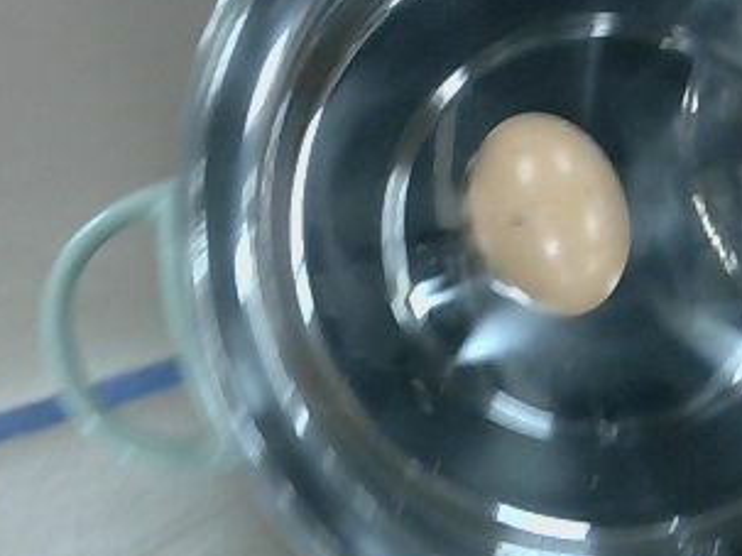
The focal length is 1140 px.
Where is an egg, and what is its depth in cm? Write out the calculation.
Pixel: (547, 204)
Opposite edges: (473, 160), (626, 262)
Apparent size = √((626 − 473)² + (262 − 160)²) = 184 px
True size ≈ 5.7 cm
Distance = focal length × true size / apparent size = 1140 × 5.7 / 184 = 35.3 cm
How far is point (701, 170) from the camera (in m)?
0.35
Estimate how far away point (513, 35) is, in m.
0.35
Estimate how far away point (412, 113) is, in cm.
34.8
